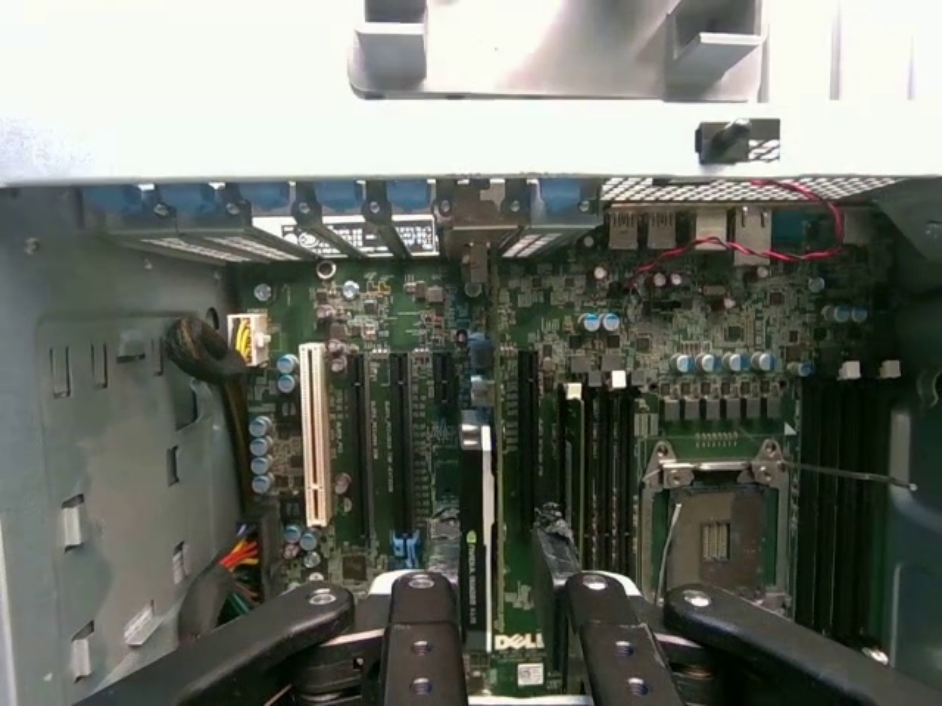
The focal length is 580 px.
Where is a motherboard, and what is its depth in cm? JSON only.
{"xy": [596, 390], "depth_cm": 27.6}
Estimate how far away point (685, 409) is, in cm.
28.6
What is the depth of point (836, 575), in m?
0.299
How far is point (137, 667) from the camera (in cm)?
19.3
